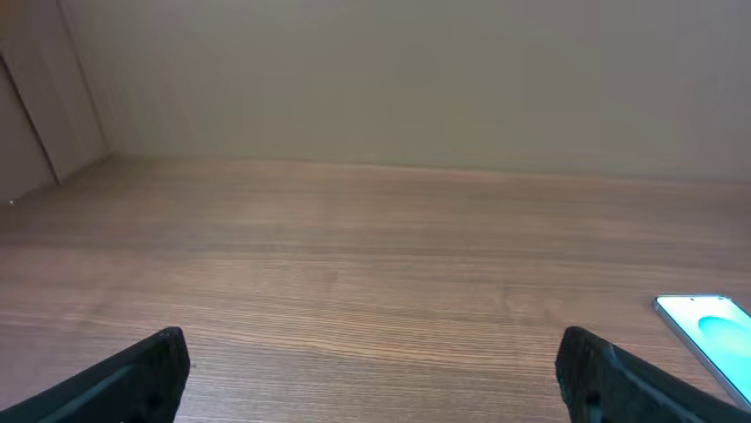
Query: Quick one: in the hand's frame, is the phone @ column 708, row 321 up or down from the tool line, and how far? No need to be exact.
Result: The gripper should go 0.16 m down.
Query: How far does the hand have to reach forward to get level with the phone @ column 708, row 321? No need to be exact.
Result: Still 0.18 m.
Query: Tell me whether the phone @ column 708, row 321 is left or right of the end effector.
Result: Looks like right.
